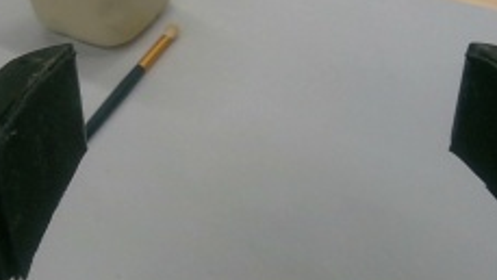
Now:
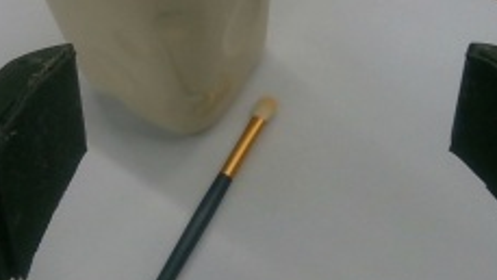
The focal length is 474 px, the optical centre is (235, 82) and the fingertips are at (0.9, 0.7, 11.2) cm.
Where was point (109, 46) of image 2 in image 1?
out of view
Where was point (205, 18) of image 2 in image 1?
out of view
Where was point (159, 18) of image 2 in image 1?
out of view
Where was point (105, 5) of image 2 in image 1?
out of view
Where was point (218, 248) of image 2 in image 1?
[137, 111]
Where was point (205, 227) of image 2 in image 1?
[124, 97]
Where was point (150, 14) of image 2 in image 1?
out of view
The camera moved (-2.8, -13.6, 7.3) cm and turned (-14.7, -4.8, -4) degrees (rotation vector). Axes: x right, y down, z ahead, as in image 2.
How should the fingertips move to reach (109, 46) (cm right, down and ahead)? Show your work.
Match in image 1: out of view, so can't triangulate
Depth by eye ≈ 19.4 cm
Right of the camera = (x - centre x) · depth / focal length = (109 - 235) · 19.4 / 474 = -5.2 cm
Down from the camera = (y - centre y) · depth / focal length = (46 - 82) · 19.4 / 474 = -1.5 cm
Offset = (right, down, depth) - fingertips = (-5.2, -1.5, 19.4) - (0.9, 0.7, 11.2) = (-6.1, -2.2, 8.2) cm
Between the fingers? no
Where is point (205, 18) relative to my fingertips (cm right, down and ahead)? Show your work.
Match in image 1: out of view, so can't triangulate
Depth by eye ≈ 17.2 cm
Right of the camera = (x - centre x) · depth / focal length = (205 - 235) · 17.2 / 474 = -1.1 cm
Down from the camera = (y - centre y) · depth / focal length = (18 - 82) · 17.2 / 474 = -2.3 cm
Offset = (right, down, depth) - fingertips = (-1.1, -2.3, 17.2) - (0.9, 0.7, 11.2) = (-2.0, -3.0, 6.0) cm
Between the fingers? no
